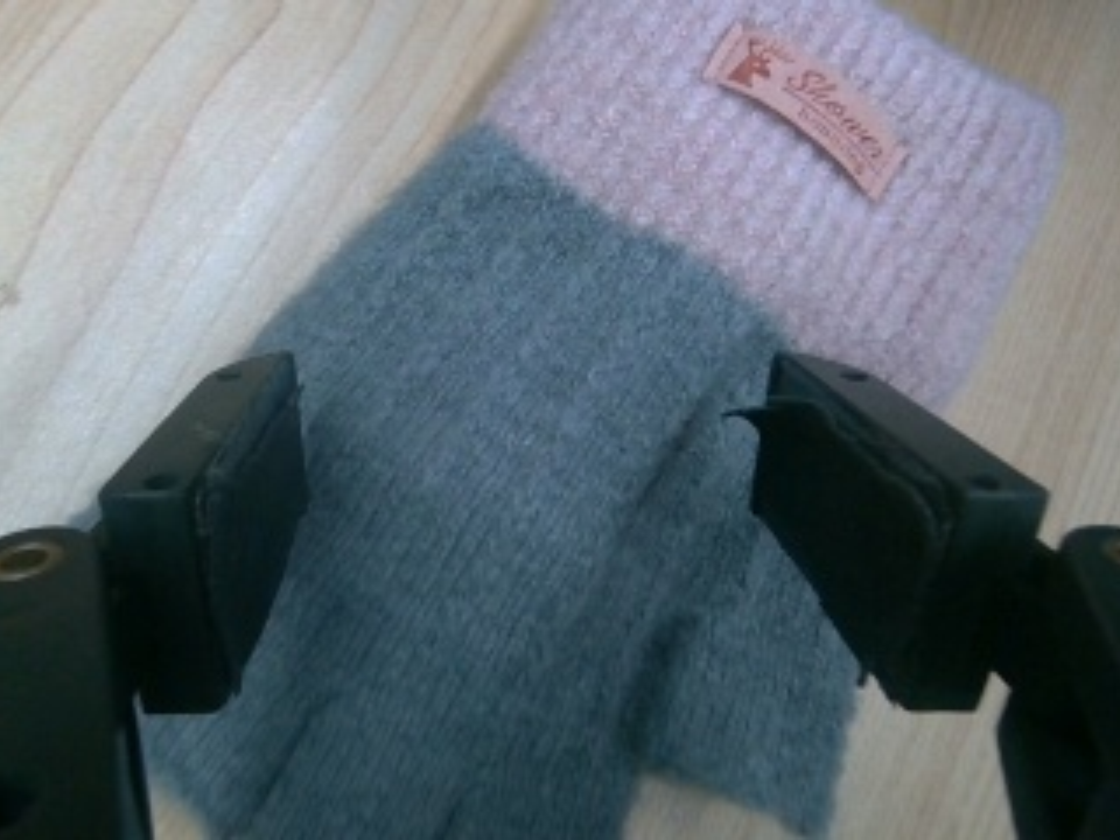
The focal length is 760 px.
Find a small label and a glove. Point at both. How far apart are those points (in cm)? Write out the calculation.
Small label: pixel (761, 64), depth ~ 10.7 cm
Glove: pixel (547, 628), depth ~ 10.4 cm
Difference in the image plane ~ 8.5 cm
Depth difference = 10.7 - 10.4 = 0.3 cm
Distance = sqrt(difference in the image plane**2 + depth difference**2) = sqrt(8.5**2 + 0.3**2) = 8.5 cm
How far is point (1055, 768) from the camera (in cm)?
6.1
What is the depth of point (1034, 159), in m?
0.112
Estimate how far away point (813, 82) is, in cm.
10.7
